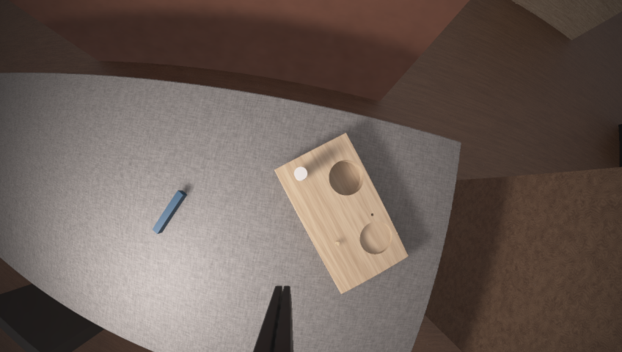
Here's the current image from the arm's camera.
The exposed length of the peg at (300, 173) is 39 millimeters.
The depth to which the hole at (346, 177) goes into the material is 28 millimeters.
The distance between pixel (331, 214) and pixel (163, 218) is 275 millimeters.
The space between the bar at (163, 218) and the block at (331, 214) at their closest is 158 millimeters.
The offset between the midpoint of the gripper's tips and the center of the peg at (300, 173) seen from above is 69 millimeters.
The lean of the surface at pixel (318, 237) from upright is 90°.
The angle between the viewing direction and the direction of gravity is 3°.
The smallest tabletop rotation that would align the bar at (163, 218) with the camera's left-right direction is 52°.
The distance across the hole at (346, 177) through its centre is 53 millimeters.
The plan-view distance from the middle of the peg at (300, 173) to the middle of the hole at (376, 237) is 149 millimeters.
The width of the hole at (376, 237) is 51 millimeters.
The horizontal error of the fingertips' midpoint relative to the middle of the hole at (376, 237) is 124 millimeters.
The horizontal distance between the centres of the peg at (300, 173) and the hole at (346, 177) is 68 millimeters.
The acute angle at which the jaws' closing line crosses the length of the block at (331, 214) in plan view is 63°.
